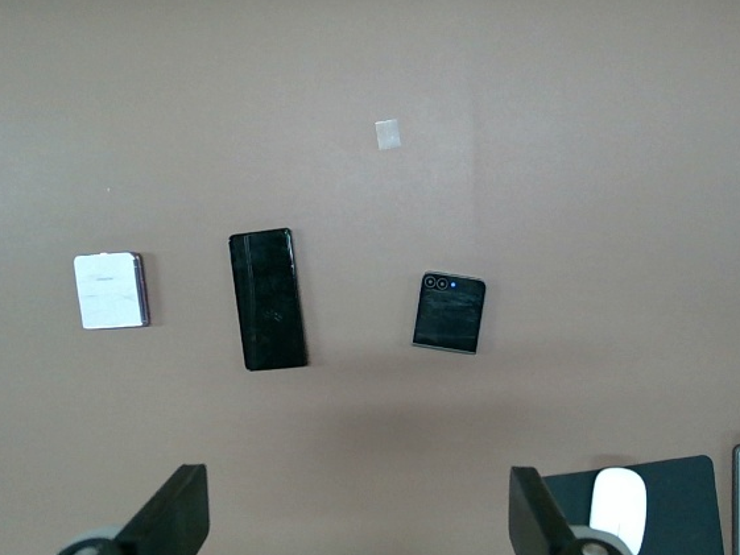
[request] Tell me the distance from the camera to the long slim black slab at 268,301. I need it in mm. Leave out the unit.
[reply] 581
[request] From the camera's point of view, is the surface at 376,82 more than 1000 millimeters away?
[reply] Nope
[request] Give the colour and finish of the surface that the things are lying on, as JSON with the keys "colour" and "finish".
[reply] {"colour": "greyish beige", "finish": "plain and smooth"}
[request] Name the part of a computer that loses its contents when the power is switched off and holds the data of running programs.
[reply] RAM (main memory)
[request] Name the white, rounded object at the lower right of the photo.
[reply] A computer mouse
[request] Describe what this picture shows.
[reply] Seen from above, a white folded phone, a long black phone-like slab and a small black phone with camera lenses lie in a row on a plain beige surface, with a white mouse on a dark mat at the lower right and two dark gripper fingers at the bottom edge.
